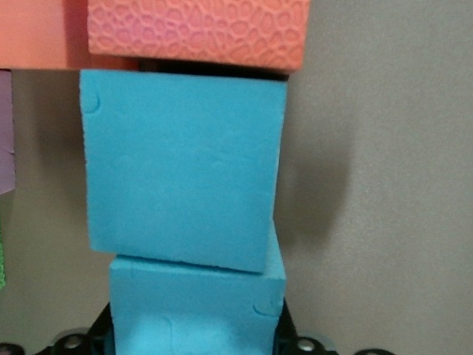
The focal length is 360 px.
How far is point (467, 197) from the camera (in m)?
0.155
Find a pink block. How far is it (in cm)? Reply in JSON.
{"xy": [226, 9], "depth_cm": 9.3}
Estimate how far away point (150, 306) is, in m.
0.124
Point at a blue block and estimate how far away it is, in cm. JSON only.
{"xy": [183, 148], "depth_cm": 10.6}
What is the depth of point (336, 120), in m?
0.155
